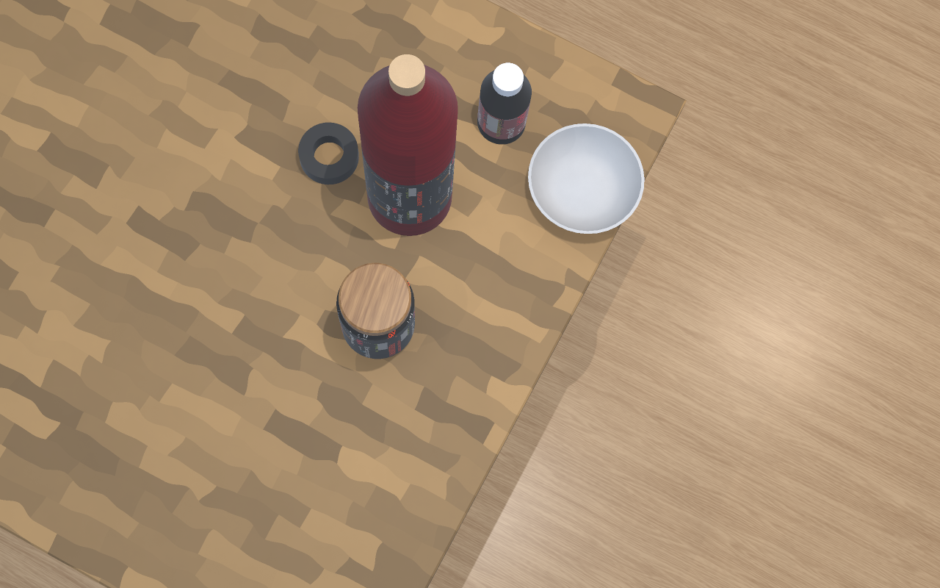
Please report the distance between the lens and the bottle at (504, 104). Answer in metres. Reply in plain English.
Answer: The bottle at (504, 104) lies at roughly 1.34 m from the camera.
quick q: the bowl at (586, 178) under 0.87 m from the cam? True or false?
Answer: False.
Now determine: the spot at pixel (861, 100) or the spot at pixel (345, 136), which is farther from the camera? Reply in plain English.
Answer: As for the spot at pixel (861, 100) and the spot at pixel (345, 136), the farther away is the spot at pixel (861, 100).
